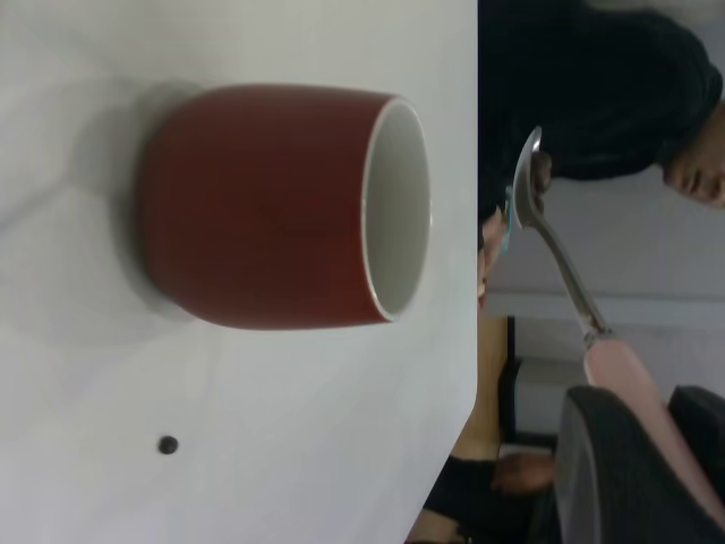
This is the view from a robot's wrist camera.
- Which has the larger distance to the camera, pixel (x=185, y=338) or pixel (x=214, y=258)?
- pixel (x=185, y=338)
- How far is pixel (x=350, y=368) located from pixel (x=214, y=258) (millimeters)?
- around 237 mm
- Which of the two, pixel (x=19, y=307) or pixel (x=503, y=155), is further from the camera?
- pixel (x=503, y=155)
